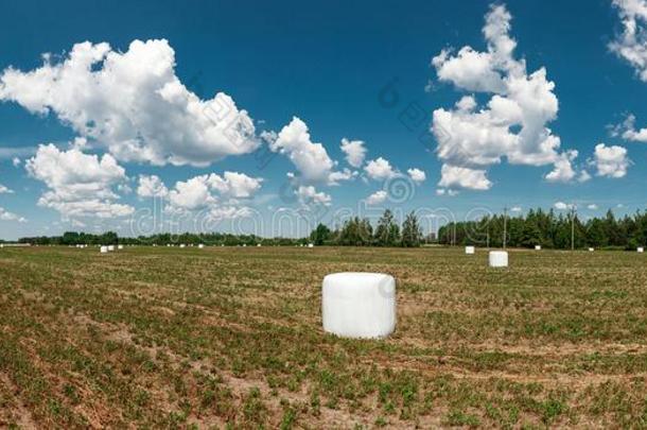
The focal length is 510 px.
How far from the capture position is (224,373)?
11.6 m

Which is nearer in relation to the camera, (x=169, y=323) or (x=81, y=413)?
(x=81, y=413)

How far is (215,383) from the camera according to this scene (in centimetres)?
1079

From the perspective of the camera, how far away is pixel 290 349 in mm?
13664

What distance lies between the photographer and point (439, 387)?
1092 centimetres

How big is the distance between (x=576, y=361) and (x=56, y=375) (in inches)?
485

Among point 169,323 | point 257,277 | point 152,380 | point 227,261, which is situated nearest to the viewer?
point 152,380

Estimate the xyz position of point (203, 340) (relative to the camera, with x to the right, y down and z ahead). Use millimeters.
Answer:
(-3280, 3410, 13844)

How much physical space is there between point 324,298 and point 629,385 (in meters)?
8.52

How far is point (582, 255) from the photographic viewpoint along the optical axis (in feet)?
224

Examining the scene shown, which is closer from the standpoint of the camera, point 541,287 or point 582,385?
point 582,385

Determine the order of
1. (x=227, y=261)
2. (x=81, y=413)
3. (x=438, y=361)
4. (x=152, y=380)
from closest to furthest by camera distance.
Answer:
(x=81, y=413), (x=152, y=380), (x=438, y=361), (x=227, y=261)

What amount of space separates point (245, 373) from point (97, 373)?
3.16 meters

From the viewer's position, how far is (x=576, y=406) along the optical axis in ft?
32.4

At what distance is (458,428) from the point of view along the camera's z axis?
353 inches

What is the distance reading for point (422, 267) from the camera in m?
40.4

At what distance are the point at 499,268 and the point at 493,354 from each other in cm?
2652

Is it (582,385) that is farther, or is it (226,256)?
(226,256)

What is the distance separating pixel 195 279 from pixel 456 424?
22.5 meters

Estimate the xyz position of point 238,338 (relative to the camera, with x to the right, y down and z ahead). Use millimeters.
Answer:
(-2442, 3519, 14531)

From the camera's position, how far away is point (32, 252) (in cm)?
7250

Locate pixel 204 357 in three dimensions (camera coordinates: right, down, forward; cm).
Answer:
(-293, 349, 1248)

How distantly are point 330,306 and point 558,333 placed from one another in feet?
24.2
